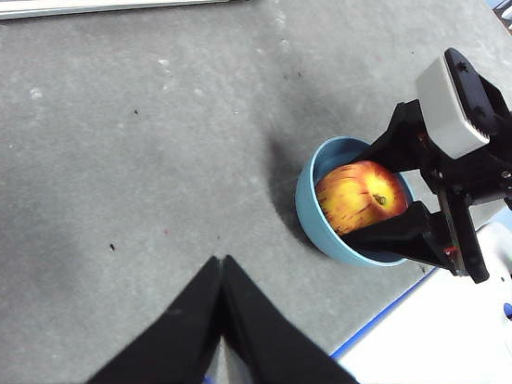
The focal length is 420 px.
1. Scanning the image from left to right, would you reach the apple before or after the gripper?
after
2. Should someone who says the apple appears right of the gripper in the wrist camera view be corrected?
no
